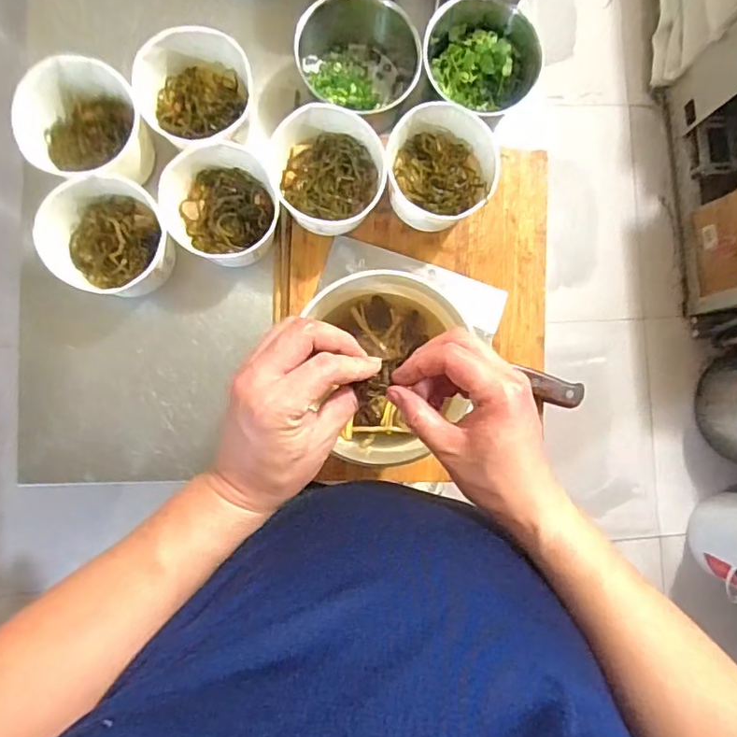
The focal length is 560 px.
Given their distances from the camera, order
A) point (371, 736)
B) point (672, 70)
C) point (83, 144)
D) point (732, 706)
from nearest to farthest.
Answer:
point (371, 736)
point (732, 706)
point (83, 144)
point (672, 70)

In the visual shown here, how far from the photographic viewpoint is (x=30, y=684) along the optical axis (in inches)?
12.75

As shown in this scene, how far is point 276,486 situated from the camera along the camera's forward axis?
0.379 meters

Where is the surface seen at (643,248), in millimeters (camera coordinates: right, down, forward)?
(760, -329, 1506)

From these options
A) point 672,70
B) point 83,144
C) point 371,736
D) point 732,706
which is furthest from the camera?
point 672,70

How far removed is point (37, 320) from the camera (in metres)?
0.638

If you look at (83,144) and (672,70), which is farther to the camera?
(672,70)

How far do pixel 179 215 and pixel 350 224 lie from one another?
0.184 metres

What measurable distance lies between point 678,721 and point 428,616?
17.9cm

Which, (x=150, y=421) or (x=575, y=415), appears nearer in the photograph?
(x=150, y=421)

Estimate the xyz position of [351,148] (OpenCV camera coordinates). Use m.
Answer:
(-0.016, -0.233, 0.600)

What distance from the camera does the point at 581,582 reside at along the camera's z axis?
349 millimetres

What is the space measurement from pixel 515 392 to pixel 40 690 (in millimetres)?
329

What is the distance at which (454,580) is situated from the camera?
0.308 meters

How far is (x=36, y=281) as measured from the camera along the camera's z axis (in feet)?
2.090

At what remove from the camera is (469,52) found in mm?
645

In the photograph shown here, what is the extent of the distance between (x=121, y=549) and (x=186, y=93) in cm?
48.3

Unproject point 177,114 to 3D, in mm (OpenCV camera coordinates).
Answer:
(-202, -271, 617)

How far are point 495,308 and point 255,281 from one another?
0.928ft

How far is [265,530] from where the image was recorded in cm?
40.5

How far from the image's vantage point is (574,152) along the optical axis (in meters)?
1.548

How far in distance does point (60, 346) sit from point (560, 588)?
0.574m

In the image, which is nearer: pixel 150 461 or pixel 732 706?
pixel 732 706
